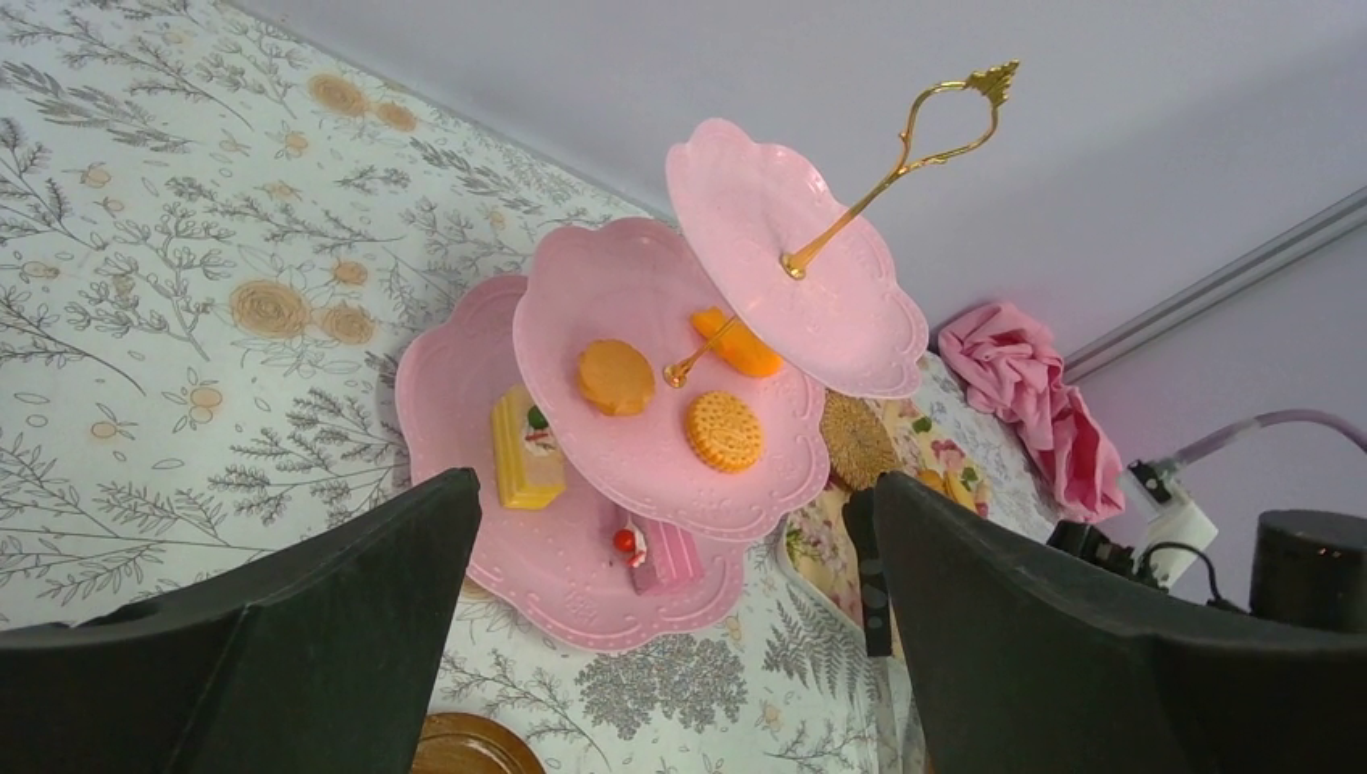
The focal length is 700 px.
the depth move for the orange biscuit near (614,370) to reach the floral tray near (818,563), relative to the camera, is farther
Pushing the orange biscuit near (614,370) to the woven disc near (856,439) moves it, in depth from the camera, farther
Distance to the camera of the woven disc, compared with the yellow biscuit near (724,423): farther.
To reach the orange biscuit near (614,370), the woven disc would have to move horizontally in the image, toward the left.
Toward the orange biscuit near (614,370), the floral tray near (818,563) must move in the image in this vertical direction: up.
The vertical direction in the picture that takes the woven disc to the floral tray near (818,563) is down.
